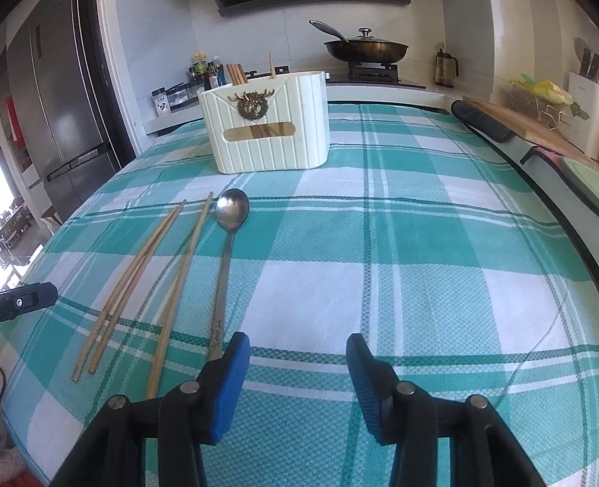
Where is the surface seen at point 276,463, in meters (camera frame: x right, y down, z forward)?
(-0.011, 0.108, 0.092)

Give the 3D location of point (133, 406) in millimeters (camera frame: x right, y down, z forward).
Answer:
(-56, 53, 59)

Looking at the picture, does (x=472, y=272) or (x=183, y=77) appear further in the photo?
(x=183, y=77)

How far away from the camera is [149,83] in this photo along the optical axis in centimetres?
74.6

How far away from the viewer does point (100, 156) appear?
0.799m

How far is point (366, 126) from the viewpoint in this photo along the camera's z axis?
473mm

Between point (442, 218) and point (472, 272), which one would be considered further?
point (442, 218)

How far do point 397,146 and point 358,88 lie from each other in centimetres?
38.7

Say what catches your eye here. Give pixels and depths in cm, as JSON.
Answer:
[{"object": "spoon", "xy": [228, 248], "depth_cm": 22.2}, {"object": "cream utensil holder", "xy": [265, 119], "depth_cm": 28.8}, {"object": "checked worktop", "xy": [426, 273], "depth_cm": 17.5}]

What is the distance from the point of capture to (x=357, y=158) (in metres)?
0.342

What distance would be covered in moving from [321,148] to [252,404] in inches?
11.67

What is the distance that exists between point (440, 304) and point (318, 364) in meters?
0.093

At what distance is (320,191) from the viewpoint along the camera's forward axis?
0.281 metres

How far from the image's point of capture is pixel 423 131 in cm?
44.3

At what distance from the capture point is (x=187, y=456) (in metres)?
0.041

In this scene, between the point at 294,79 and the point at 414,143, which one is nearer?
the point at 294,79

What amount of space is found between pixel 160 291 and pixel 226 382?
14.9 cm

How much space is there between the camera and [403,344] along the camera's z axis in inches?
5.40
